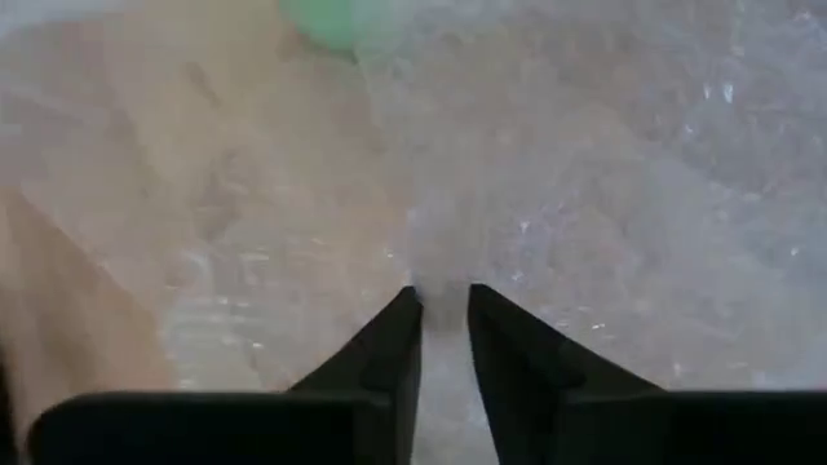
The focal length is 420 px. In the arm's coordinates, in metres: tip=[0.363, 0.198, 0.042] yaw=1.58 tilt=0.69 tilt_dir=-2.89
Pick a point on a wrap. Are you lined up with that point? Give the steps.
Wrap: pixel (556, 154)
Spot straight below the gripper: (465, 322)
Error right in the picture ~ 0.040 m
Error up in the picture ~ 0.068 m
Picture right, in the arm's axes = (cos(yaw), sin(yaw)) = (cos(1.58), sin(1.58)) = (-0.009, 1.000)
Picture up, in the arm's axes = (-sin(yaw), cos(yaw)) = (-1.000, -0.009)
Move = error right * picture right + error up * picture up = 0.040 * (-0.009, 1.000) + 0.068 * (-1.000, -0.009) = (-0.068, 0.039) m
New position = tip + move = (0.363, 0.198) + (-0.068, 0.039) = (0.295, 0.237) m
Distance to move = sqrt((-0.068)**2 + 0.039**2) = 0.078 m
Lined up (within 0.02 m)? 0.078 >= 0.02, so no
